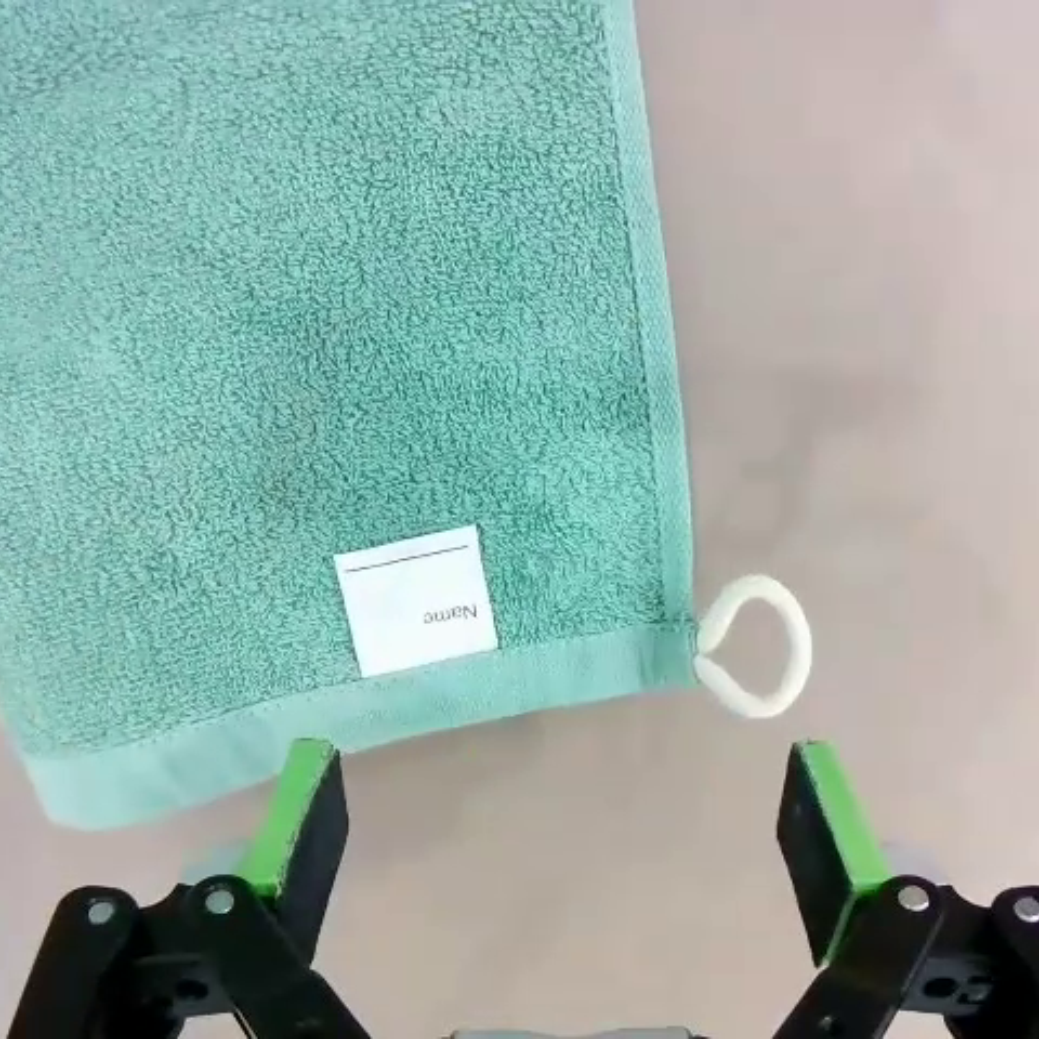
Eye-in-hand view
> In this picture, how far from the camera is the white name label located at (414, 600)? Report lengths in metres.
Depth: 0.177 metres.
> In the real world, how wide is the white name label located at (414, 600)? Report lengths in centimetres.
Looks like 3.3 centimetres.
